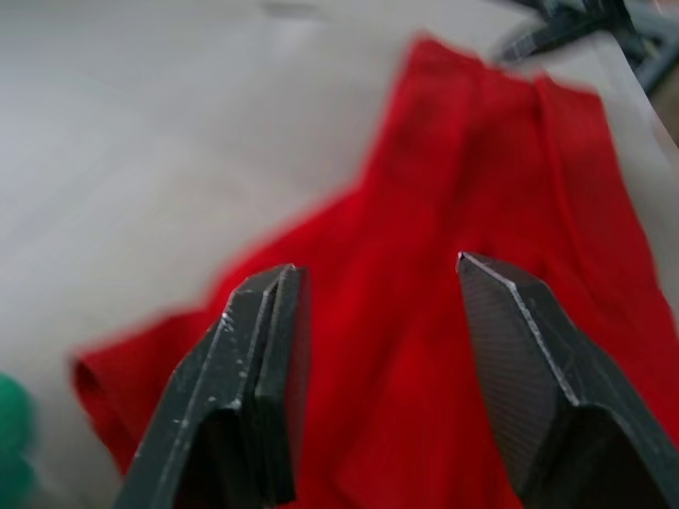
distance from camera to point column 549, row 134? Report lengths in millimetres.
about 309 mm
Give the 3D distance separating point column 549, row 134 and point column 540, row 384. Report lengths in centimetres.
about 30.0 cm
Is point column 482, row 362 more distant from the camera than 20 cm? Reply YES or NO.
NO
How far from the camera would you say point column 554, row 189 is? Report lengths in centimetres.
about 27.2 cm
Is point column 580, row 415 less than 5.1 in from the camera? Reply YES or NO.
YES
